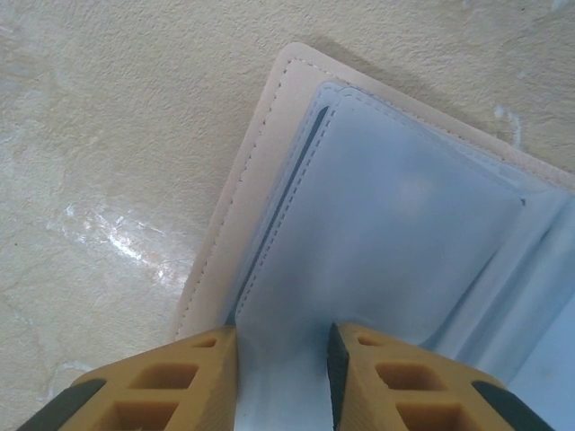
### How far into the scene is the card holder at <404, 233>, counting from the camera?
~88 millimetres.

### Give me the range from the camera to the point at <69, 18>.
~92 millimetres.

### From where this photo was taken, how far away is the point at <30, 387>?
~111 millimetres.

### In this image, is the point at <518, 365> over 48 millimetres away from the camera? Write 1 for yes and 0 for no.
1

### Measure the point at <530, 280> to the card holder at <404, 233>, straight line.
~34 millimetres.

### Please compute the straight-line distance between the point at <69, 18> and the point at <432, 222>.
~107 millimetres.

